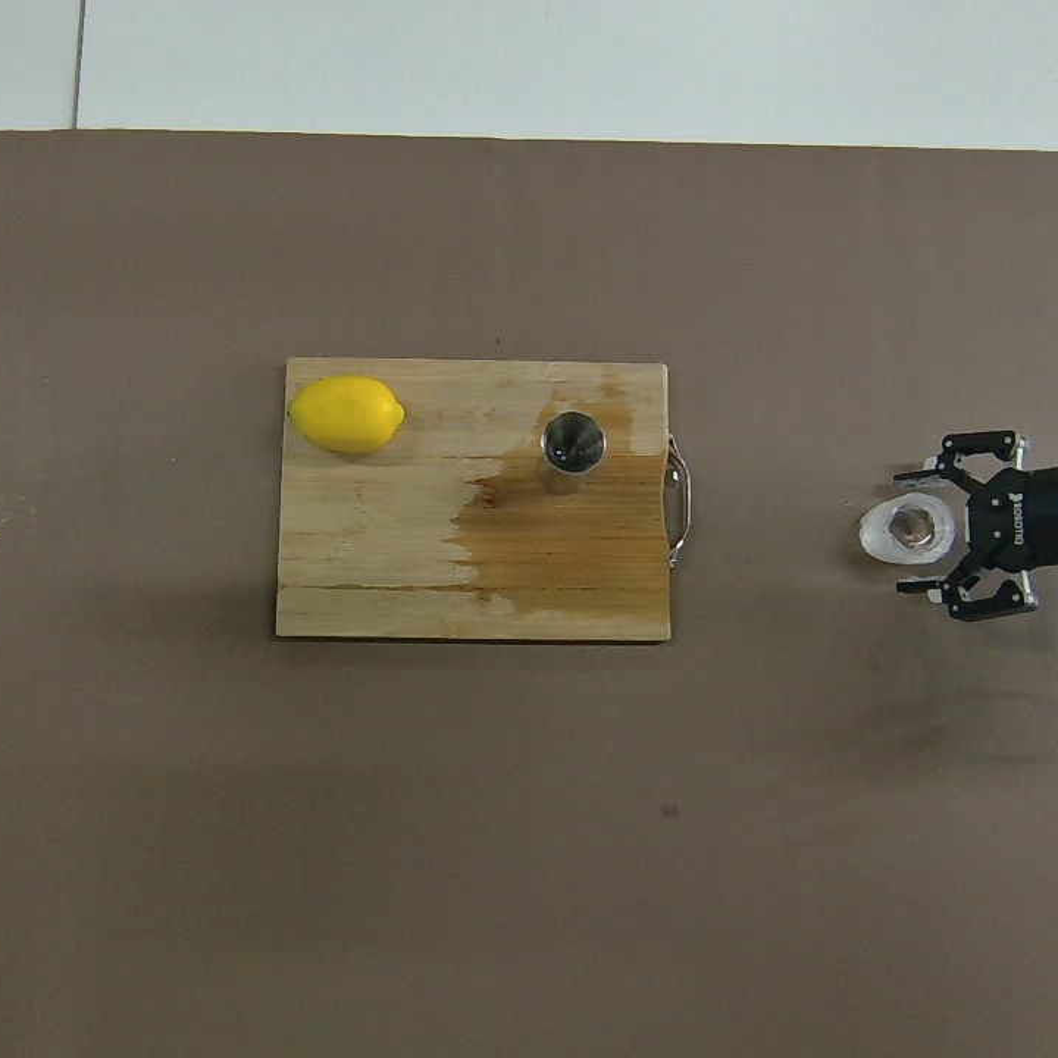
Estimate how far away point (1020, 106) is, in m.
0.943
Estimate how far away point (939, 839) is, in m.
0.852
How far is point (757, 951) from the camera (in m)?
0.837
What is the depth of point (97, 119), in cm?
92.9
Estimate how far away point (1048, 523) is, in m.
0.745
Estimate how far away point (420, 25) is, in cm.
95.5
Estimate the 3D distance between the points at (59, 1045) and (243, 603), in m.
0.382
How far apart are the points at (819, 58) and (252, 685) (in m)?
0.781
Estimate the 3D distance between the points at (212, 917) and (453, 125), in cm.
72.9
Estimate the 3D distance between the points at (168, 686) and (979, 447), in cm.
70.1
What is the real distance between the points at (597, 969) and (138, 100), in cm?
87.4
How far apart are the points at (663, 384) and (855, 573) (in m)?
0.237
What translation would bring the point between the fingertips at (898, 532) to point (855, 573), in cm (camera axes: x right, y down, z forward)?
-3.0, 3.6, 1.8
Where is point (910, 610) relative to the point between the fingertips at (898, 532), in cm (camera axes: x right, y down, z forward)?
1.5, 6.8, 1.1
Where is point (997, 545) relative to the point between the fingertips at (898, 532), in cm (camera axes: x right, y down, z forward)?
4.7, 1.0, -7.5
